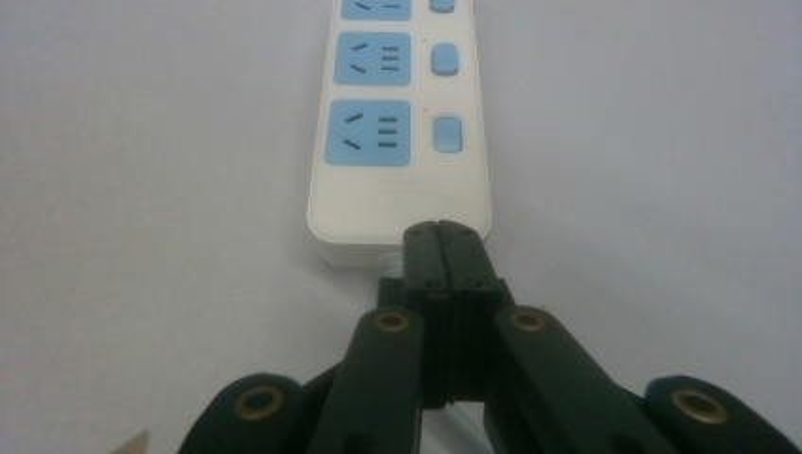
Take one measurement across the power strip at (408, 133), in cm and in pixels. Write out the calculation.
Real size: about 6.9 cm
Edge pixels: (316, 133), (483, 133)
Size in the image = 483 - 316 = 167 px
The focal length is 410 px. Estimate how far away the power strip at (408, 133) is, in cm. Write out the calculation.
Distance = focal length * real size / size in the image = 410 * 6.9 / 167 = 16.9 cm
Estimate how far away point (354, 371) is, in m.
0.061
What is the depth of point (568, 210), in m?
0.191
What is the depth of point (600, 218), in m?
0.189
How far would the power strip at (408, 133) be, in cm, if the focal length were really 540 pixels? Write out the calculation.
Distance = focal length * real size / size in the image = 540 * 6.9 / 167 = 22.3 cm
